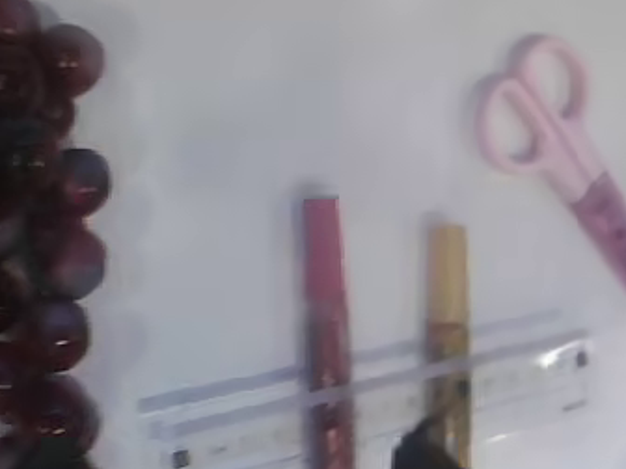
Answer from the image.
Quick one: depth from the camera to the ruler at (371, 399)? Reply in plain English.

Approximately 0.299 metres.

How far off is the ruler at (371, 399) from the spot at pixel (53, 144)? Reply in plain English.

About 0.140 metres, straight-line.

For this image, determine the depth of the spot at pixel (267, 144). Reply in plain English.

Roughly 0.286 metres from the viewpoint.

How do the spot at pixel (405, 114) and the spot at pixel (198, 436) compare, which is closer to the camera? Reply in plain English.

The spot at pixel (198, 436) is closer.

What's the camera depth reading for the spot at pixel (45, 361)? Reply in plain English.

Approximately 0.220 metres.

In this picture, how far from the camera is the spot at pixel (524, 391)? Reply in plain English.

About 0.330 metres.

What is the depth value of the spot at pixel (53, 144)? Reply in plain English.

0.213 metres, roughly.

